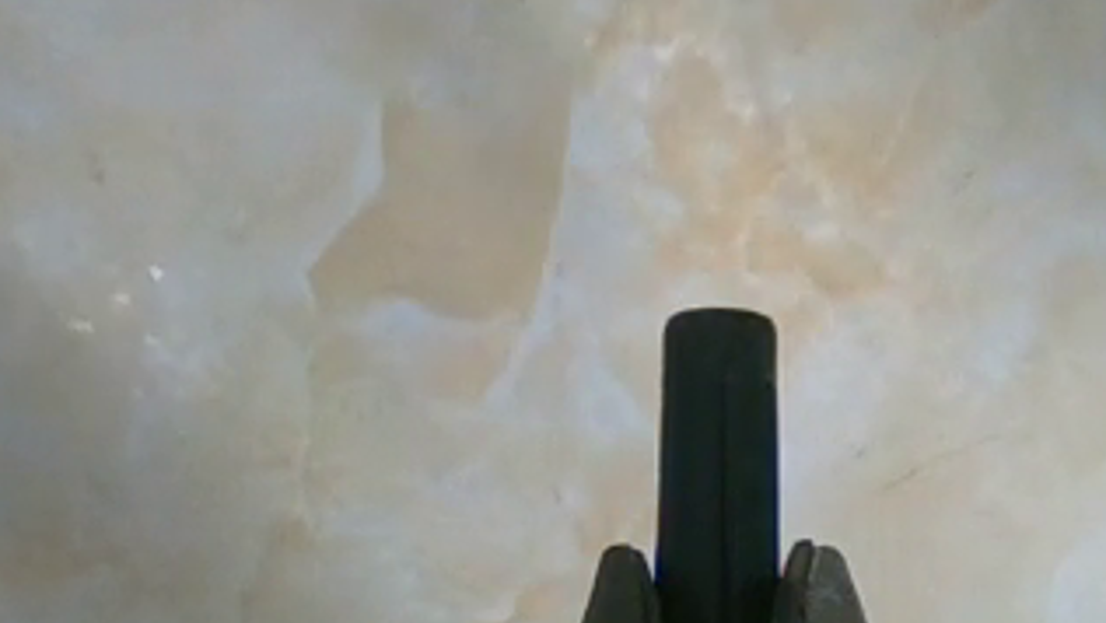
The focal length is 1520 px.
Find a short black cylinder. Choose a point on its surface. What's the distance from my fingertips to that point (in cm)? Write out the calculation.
Where the fingertips would meet: pixel (735, 586), depth ≈ 14.9 cm
Short black cylinder: pixel (719, 456), depth ≈ 13.8 cm
Forward = object depth − fingertip depth = 13.8 − 14.9 = -1.1 cm
Right of the fingertips ≈ -0.1 cm
Down from the fingertips ≈ -1.3 cm
Total distance = √(forward² + right² + down²) = √((-1.1)² + (-0.1)² + (-1.3)²) = 1.7 cm
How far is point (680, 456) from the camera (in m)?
0.139
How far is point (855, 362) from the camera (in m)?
0.227
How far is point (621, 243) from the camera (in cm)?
21.3
